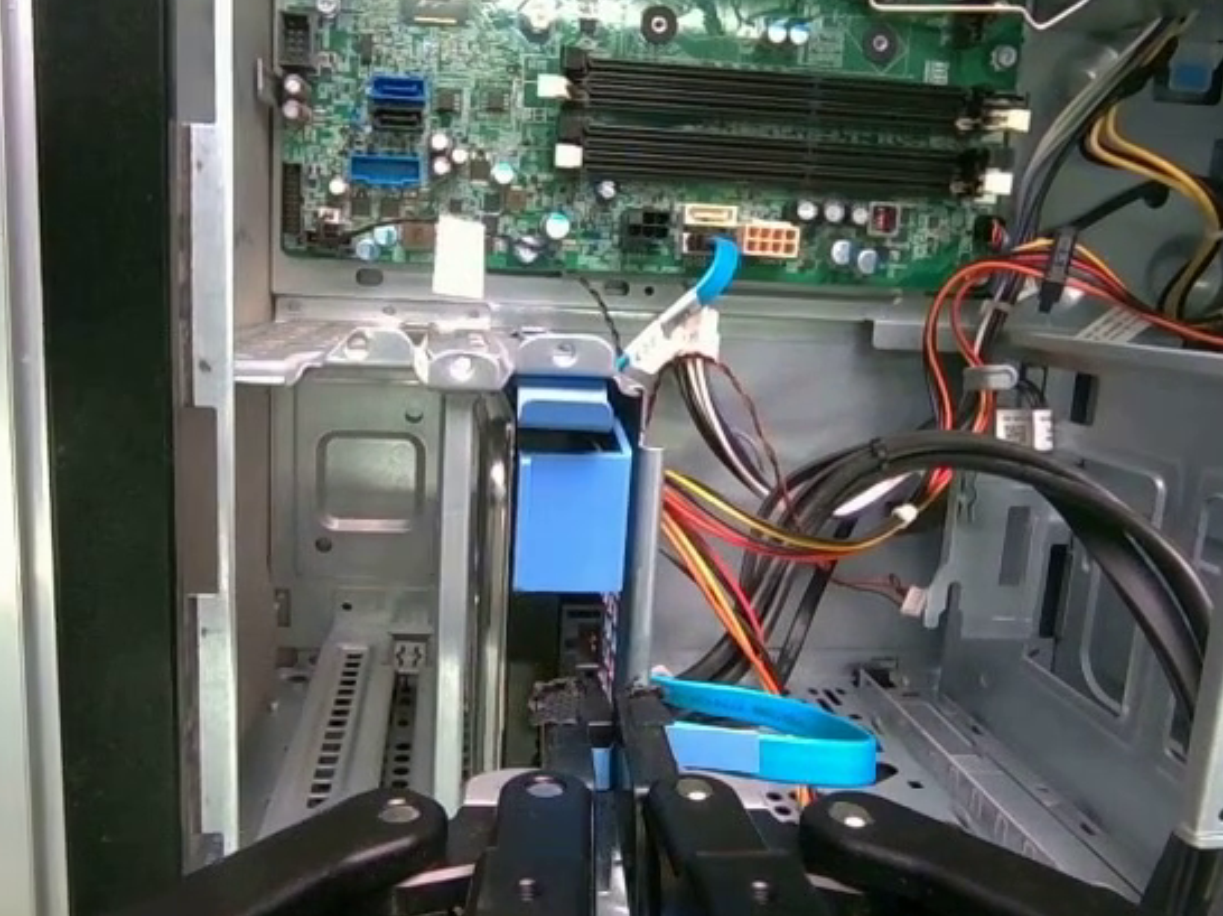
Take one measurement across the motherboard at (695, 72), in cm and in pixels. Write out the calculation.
Real span ≈ 24.4 cm
Endpoints: (276, 72), (1015, 72)
Span in the image = 1015 − 276 = 739 px
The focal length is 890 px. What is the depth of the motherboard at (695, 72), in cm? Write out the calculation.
Distance = focal length × real span ÷ span in the image = 890 × 24.4 ÷ 739 = 29.4 cm
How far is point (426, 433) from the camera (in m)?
0.31
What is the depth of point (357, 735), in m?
0.25
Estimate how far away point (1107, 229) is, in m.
0.32
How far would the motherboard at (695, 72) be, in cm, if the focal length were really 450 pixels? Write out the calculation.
Distance = focal length × real span ÷ span in the image = 450 × 24.4 ÷ 739 = 14.9 cm
